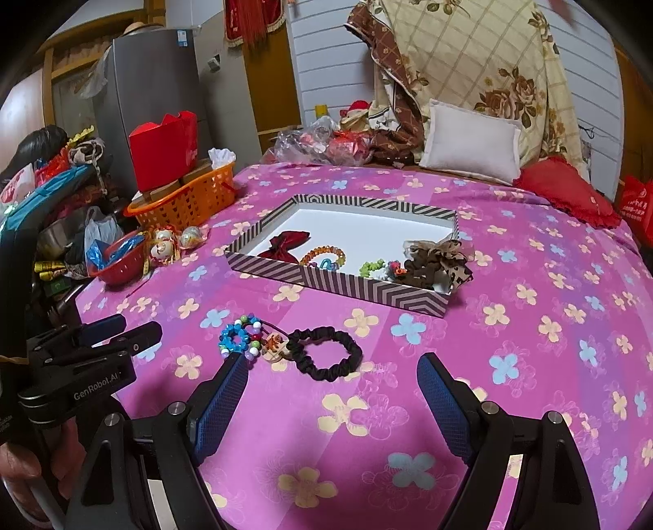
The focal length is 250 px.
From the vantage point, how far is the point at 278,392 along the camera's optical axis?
0.223 meters

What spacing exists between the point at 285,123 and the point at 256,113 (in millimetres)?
229

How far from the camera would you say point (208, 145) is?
120.7 centimetres

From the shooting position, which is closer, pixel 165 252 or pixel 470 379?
pixel 470 379

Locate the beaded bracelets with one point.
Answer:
(241, 336)

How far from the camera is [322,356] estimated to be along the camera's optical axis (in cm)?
25.0

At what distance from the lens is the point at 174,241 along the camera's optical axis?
45.9 cm

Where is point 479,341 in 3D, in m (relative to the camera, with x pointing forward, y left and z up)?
(0.232, -0.162, -0.056)

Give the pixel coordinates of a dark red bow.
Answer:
(285,243)

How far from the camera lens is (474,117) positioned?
2.396 ft

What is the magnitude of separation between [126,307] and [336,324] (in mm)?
390

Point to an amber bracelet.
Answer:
(324,254)

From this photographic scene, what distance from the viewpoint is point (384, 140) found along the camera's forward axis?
0.857 m

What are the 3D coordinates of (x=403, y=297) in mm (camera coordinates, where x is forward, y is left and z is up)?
(267, -82, -8)

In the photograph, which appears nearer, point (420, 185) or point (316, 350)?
point (316, 350)

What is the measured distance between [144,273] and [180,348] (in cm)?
24.2

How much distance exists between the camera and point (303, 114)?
115.0 cm

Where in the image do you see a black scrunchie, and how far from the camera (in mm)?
(326, 352), 252 mm

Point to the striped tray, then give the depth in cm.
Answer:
[367, 289], 28.5 cm

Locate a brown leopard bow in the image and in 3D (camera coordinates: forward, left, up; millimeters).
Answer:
(439,261), at (279, -132, 34)

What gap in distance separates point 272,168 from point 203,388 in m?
0.896

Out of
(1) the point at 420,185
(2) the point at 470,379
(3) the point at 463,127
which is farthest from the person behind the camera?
(3) the point at 463,127

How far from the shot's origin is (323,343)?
26.3 centimetres
